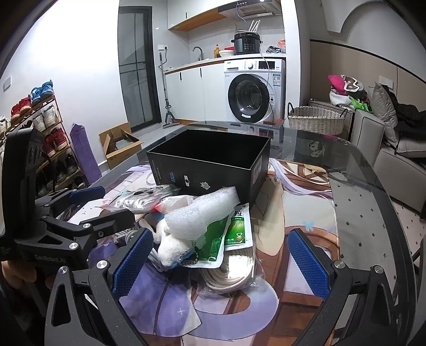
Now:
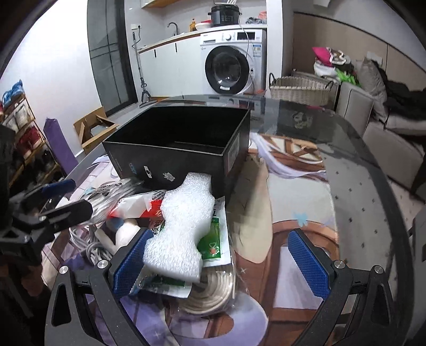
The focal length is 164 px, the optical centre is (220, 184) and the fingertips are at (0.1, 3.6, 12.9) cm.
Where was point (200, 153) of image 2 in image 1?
[232, 167]
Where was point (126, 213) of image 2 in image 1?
[170, 208]
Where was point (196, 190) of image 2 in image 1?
[227, 195]
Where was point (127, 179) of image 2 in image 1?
[166, 185]
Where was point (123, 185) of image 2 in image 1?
[163, 189]
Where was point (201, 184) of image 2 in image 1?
[231, 192]
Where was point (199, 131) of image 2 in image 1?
[227, 153]
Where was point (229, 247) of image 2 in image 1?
[252, 238]
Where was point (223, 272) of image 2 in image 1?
[245, 256]
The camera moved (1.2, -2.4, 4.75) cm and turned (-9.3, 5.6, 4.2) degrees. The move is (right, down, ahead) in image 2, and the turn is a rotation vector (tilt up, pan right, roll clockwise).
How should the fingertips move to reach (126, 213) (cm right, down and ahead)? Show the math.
Same point in image 1: (170, 208)
Lens distortion: too large to triangulate
Depth ≈ 13.8 cm
Right of the camera ≈ -9.1 cm
Down from the camera ≈ 2.8 cm
Offset = (right, down, depth) − fingertips = (-9.1, 2.8, 13.8) − (0.1, 3.6, 12.9) = (-9.2, -0.8, 0.9) cm
If I closed now, would that point be between the fingertips? no
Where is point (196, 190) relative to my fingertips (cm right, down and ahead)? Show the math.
Same point in image 1: (227, 195)
Lens distortion: small
With the camera's turn undone = (227, 195) rotated by (9.3, -5.6, -4.2) degrees = (211, 168)
Parallax in y = 168 − 190 = -22 px
Pixels from centre = 168 − 184 = -16 px
Depth = (focal length × move down − pixels from centre × move ahead) / parallax = (164 × (-2.4) − (-16) × 4.75) / (-22) = (-393.6 − (-76)) / (-22) = -317.6 / (-22) = 14.4 cm
Right of the camera = (x − centre x) × depth / focal length = (196 − 220) × 14.4 / 164 = -2.1 cm
Down from the camera = (y − centre y) × depth / focal length = (190 − 184) × 14.4 / 164 = 0.5 cm
Offset = (right, down, depth) − fingertips = (-2.1, 0.5, 14.4) − (0.1, 3.6, 12.9) = (-2.2, -3.1, 1.5) cm
If I closed now, would that point be between the fingertips? no
